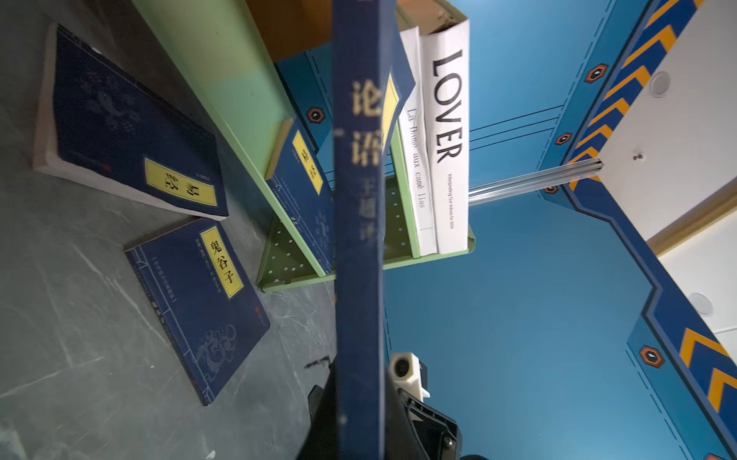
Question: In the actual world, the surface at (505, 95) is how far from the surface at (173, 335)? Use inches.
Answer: ~31.2 inches

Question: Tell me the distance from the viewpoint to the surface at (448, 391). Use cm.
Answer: ~70.1 centimeters

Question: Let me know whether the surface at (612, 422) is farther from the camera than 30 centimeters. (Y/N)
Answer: Y

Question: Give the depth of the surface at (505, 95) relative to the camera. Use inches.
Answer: ~25.5 inches

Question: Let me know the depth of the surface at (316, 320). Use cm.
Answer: ~65.7 centimeters

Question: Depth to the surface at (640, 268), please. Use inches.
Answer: ~28.3 inches

